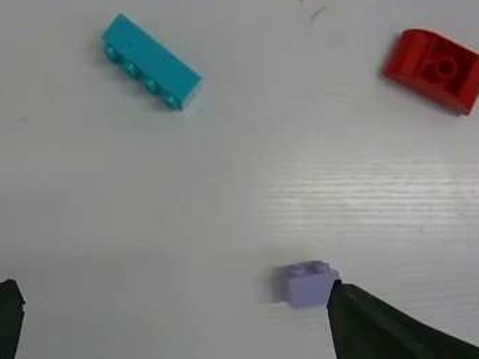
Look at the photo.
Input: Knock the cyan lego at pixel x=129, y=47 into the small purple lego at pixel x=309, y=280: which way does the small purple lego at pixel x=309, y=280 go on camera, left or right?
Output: right
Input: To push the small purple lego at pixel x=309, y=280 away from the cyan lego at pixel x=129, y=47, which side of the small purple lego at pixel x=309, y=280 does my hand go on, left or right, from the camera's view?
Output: left
